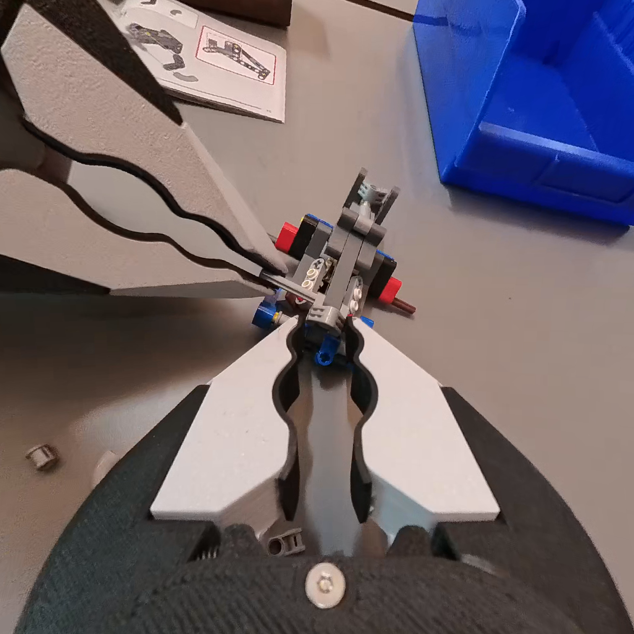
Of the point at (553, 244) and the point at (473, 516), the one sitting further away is the point at (553, 244).
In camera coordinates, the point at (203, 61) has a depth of 28 centimeters.
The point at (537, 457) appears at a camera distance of 17 centimeters.
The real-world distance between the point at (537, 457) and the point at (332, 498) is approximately 12 centimeters.
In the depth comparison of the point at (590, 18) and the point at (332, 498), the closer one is the point at (332, 498).
